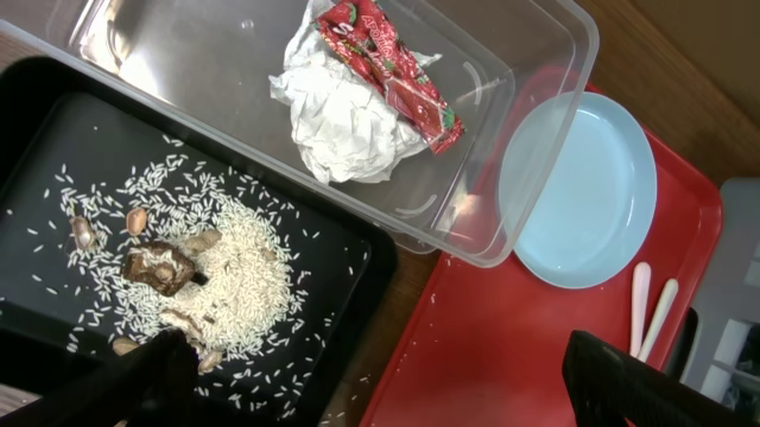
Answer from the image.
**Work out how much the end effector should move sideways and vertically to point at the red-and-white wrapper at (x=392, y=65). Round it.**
1 centimeter right, 5 centimeters up

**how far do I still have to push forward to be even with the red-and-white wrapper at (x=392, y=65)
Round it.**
24 centimeters

